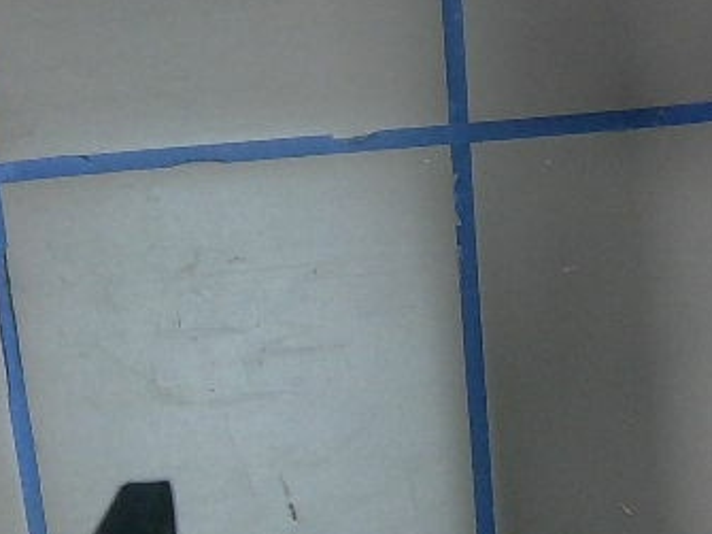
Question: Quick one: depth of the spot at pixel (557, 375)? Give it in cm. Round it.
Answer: ~52 cm

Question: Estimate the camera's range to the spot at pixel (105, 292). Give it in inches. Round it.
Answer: ~21 in

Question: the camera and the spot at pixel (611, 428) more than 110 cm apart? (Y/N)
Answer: N

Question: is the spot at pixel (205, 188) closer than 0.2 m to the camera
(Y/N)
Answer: N

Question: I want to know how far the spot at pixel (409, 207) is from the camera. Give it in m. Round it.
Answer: ~0.51 m

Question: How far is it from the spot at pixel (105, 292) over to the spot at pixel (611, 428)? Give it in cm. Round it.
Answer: ~28 cm

